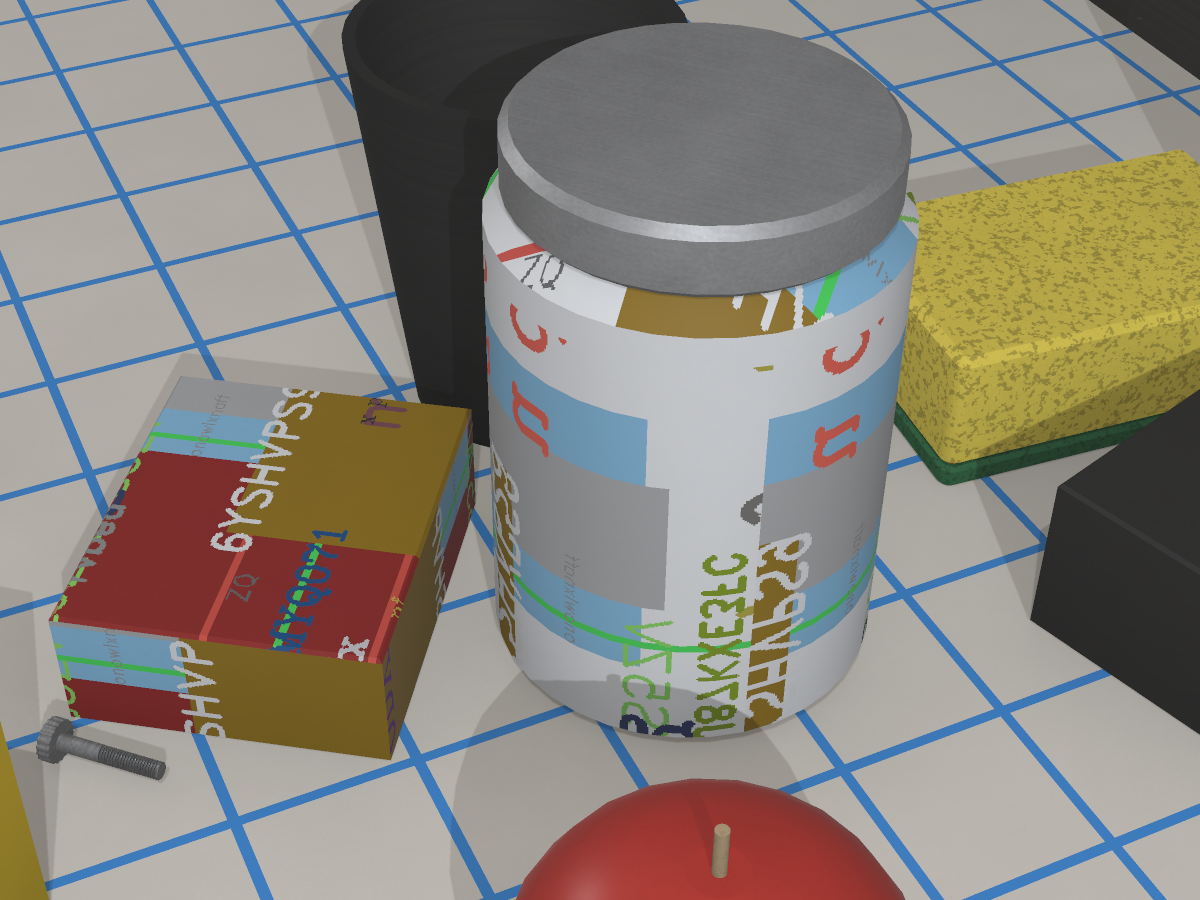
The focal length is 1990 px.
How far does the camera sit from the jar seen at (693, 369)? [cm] Maybe 35.3 centimeters.
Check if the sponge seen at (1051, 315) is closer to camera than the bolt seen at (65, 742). No
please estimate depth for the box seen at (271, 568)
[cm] Close to 41.8 centimeters.
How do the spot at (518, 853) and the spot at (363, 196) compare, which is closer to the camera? The spot at (518, 853) sits closer.
